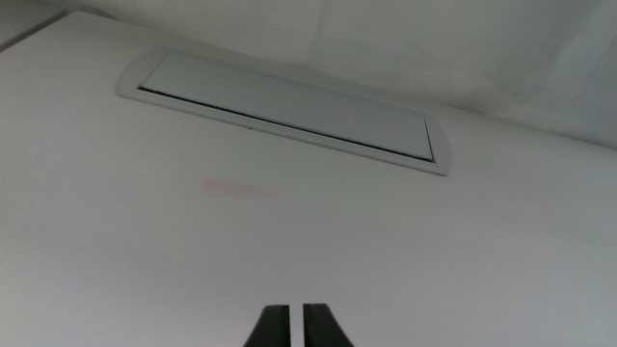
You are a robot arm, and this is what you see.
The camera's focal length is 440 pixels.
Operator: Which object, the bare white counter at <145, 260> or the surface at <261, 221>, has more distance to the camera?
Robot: The surface at <261, 221>.
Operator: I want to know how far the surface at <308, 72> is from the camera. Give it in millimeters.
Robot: 529mm.
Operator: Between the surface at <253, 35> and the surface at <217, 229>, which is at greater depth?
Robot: The surface at <253, 35>.
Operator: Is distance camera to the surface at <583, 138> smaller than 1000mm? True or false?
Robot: True.
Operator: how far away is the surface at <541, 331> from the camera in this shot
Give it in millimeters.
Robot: 299mm.
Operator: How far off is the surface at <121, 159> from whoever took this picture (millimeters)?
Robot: 334mm.
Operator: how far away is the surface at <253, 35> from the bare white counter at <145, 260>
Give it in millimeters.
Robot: 327mm.
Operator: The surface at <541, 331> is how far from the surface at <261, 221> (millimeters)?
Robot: 207mm.
